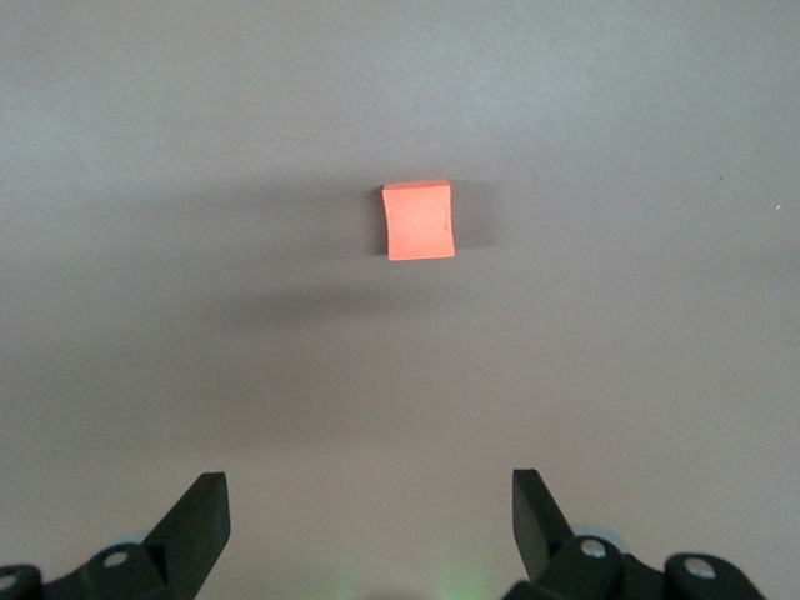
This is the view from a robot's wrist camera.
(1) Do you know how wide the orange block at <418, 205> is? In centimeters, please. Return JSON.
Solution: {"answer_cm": 5.6}
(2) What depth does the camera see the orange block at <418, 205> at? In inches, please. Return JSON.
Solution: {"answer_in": 17.0}
